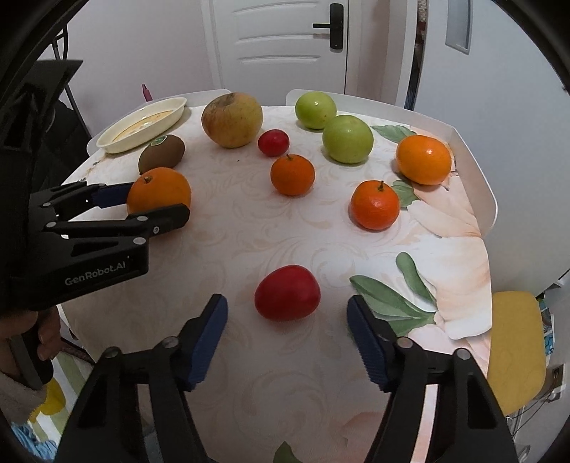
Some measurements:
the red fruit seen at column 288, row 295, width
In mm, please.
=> 34
